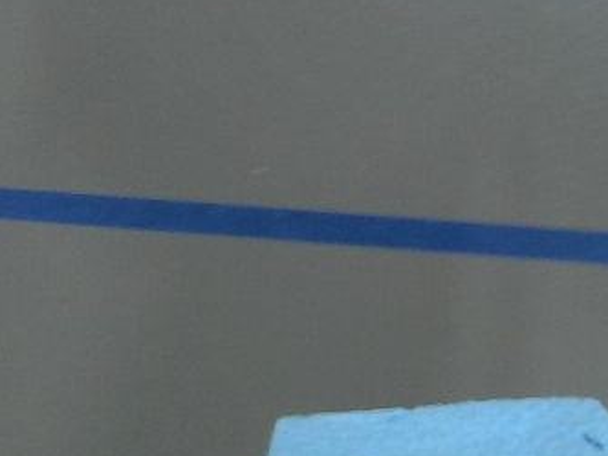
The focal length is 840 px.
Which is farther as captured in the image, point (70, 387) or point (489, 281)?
point (70, 387)

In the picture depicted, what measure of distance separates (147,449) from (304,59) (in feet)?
0.429

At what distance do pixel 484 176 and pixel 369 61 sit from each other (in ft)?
0.166

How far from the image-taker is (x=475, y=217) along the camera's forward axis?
25.6cm

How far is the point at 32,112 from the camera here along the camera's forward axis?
27.6 cm

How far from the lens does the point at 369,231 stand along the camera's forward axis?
0.261 metres

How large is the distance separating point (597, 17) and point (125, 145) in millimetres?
153

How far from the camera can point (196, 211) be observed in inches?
10.60

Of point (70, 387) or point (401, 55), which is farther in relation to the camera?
point (70, 387)

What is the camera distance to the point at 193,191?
0.883 ft

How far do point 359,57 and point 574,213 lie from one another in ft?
0.267

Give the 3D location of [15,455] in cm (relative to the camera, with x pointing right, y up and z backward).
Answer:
(-9.0, -7.1, -28.2)

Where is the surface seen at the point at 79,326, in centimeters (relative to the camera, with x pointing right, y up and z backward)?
(-7.0, -3.1, -27.7)

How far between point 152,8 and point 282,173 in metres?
0.067

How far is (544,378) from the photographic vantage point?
0.255m

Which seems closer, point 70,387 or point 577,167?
point 577,167

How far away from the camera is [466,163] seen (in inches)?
10.06

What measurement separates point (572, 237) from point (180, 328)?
124mm

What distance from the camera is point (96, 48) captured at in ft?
0.893

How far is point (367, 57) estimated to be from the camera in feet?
0.849

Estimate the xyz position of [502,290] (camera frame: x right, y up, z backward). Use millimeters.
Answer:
(60, -19, -255)
